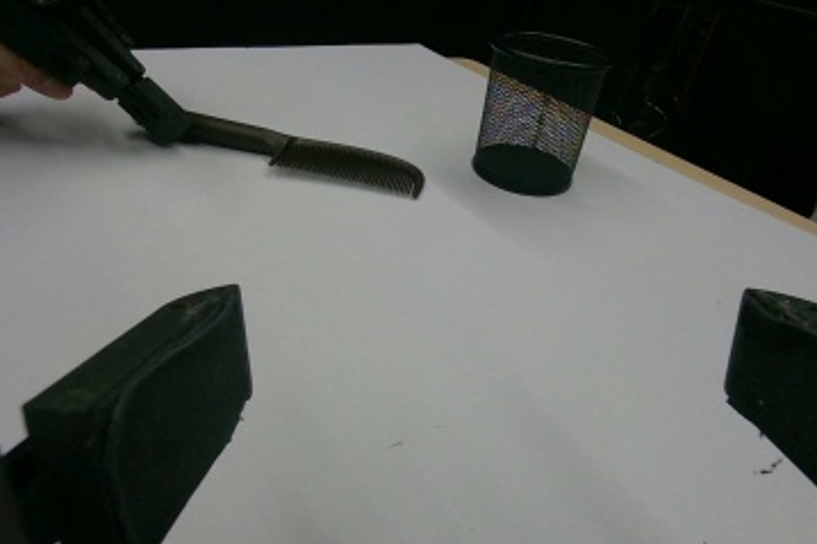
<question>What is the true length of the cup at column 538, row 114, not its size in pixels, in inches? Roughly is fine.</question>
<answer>5 in.</answer>
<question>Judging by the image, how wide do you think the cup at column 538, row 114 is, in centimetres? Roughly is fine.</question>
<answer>7 cm.</answer>
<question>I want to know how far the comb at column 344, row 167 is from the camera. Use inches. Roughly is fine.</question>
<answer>14 in.</answer>
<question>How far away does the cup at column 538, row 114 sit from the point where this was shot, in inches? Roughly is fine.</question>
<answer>13 in.</answer>
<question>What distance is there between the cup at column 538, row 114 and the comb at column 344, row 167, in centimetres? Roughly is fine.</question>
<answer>14 cm.</answer>
